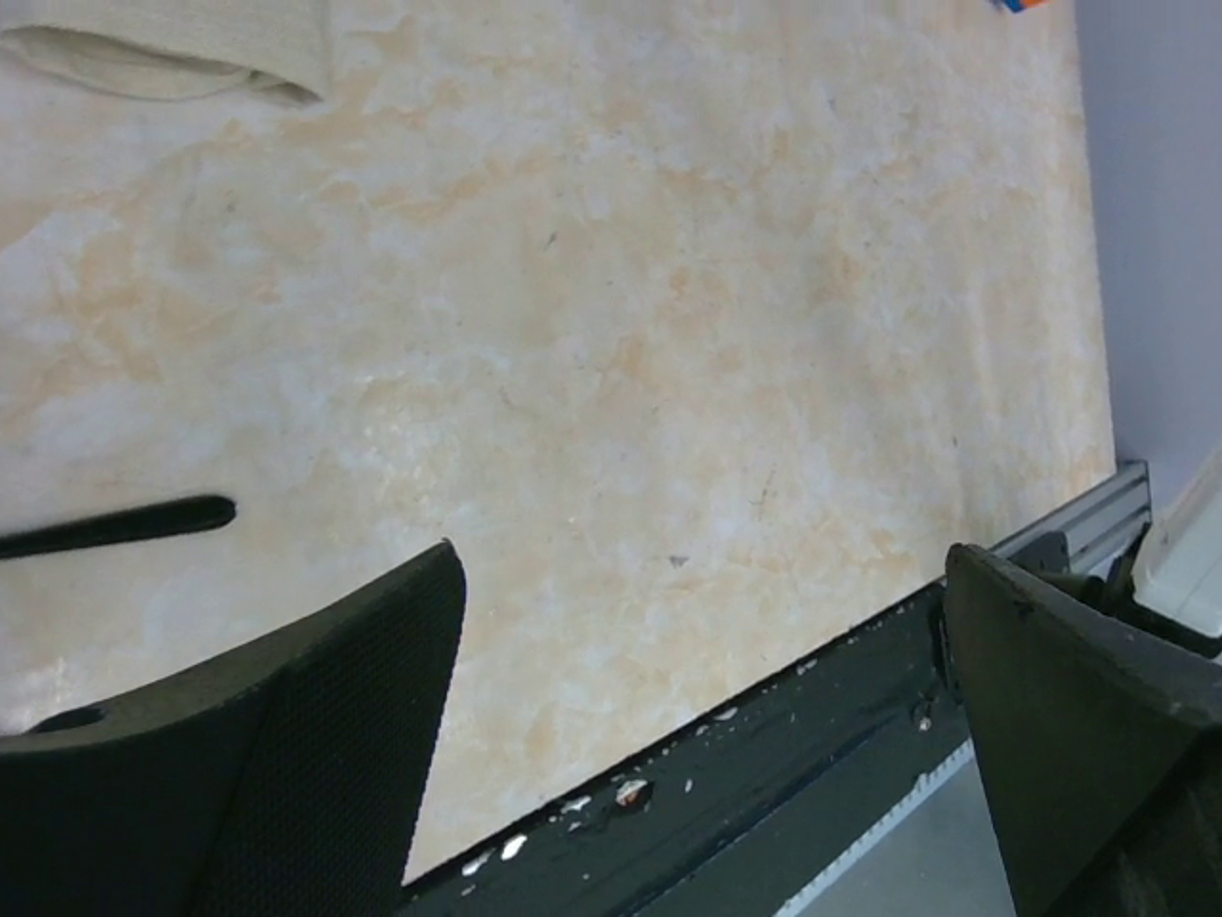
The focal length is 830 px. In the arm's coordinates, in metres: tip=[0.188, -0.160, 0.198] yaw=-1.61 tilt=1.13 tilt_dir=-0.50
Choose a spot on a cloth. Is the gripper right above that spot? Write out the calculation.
Cloth: pixel (153, 48)
Spot straight below the gripper: (336, 540)
Gap right in the image ≈ -0.063 m
Gap up in the image ≈ 0.150 m
Image right, in the arm's axes = (cos(yaw), sin(yaw)) = (cos(-1.61), sin(-1.61)) = (-0.039, -0.999)
Image up, in the arm's axes = (-sin(yaw), cos(yaw)) = (0.999, -0.039)
Move = gap right * image right + gap up * image up = -0.063 * (-0.039, -0.999) + 0.150 * (0.999, -0.039) = (0.152, 0.057) m
Goal = tip + move = (0.188, -0.160) + (0.152, 0.057) = (0.340, -0.103) m
Length of the move = sqrt(0.152^2 + 0.057^2) = 0.162 m
Lined up (within 0.02 m)? 0.162 >= 0.02, so no
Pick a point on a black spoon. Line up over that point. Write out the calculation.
Black spoon: pixel (193, 514)
Spot straight below the gripper: (336, 540)
Gap right in the image ≈ -0.044 m
Gap up in the image ≈ 0.008 m
Image right, in the arm's axes = (cos(yaw), sin(yaw)) = (cos(-1.61), sin(-1.61)) = (-0.039, -0.999)
Image up, in the arm's axes = (-sin(yaw), cos(yaw)) = (0.999, -0.039)
Move = gap right * image right + gap up * image up = -0.044 * (-0.039, -0.999) + 0.008 * (0.999, -0.039) = (0.010, 0.044) m
Goal = tip + move = (0.188, -0.160) + (0.010, 0.044) = (0.198, -0.116) m
Length of the move = sqrt(0.010^2 + 0.044^2) = 0.045 m
Already lined up (within 0.02 m)? 0.045 >= 0.02, so no
